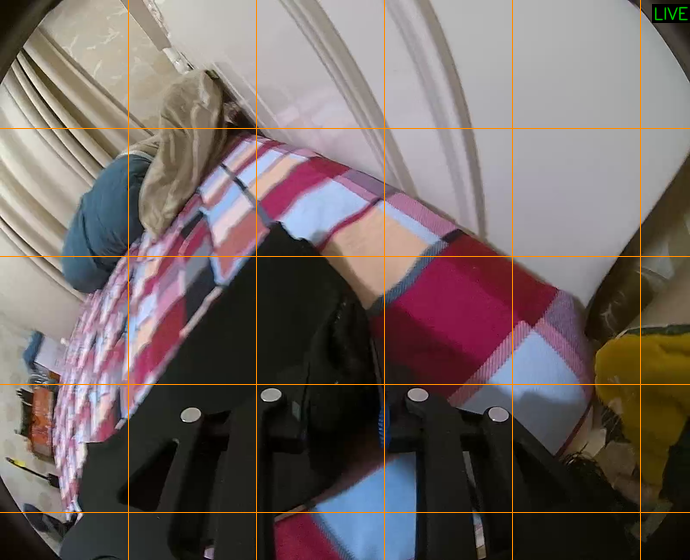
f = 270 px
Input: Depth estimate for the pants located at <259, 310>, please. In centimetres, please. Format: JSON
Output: {"answer_cm": 17.4}
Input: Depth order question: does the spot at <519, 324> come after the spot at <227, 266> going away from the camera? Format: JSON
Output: {"answer": false}
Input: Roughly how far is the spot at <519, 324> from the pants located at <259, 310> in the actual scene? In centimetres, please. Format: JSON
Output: {"answer_cm": 15.8}
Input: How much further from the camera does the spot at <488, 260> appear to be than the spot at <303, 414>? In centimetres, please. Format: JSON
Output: {"answer_cm": 6.3}
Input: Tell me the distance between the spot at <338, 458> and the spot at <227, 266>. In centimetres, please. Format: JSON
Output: {"answer_cm": 18.3}
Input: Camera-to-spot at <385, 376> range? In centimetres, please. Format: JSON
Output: {"answer_cm": 8.9}
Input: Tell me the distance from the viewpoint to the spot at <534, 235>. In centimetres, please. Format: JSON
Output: {"answer_cm": 10.6}
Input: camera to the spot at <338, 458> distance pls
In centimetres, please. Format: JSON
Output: {"answer_cm": 10.2}
